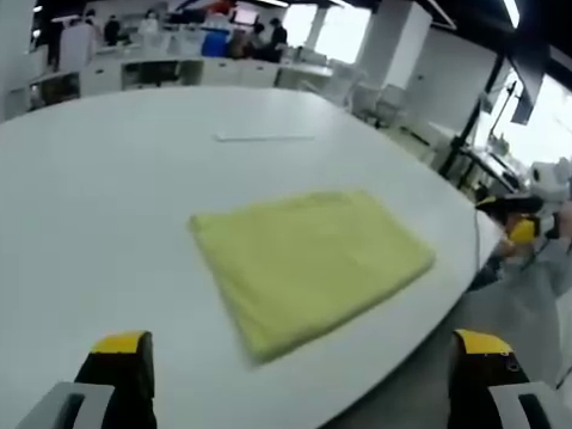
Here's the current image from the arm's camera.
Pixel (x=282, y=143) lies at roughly 64.5cm from the camera.
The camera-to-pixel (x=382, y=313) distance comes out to 30.2cm.
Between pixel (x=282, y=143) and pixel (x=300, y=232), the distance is 33.6cm.
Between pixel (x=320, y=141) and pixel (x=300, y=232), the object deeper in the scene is pixel (x=320, y=141).
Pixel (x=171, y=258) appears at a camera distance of 29.7cm.
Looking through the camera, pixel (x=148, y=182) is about 40.2cm away.
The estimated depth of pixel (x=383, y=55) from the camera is 358.6cm.
